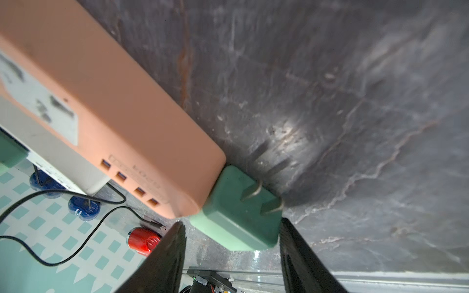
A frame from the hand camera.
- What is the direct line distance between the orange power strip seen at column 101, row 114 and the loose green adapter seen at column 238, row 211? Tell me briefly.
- 2.9 inches
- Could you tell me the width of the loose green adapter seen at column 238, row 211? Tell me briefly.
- I'd put it at 1.6 inches.
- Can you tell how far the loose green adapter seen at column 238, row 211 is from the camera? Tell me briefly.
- It's roughly 3.3 inches from the lens.
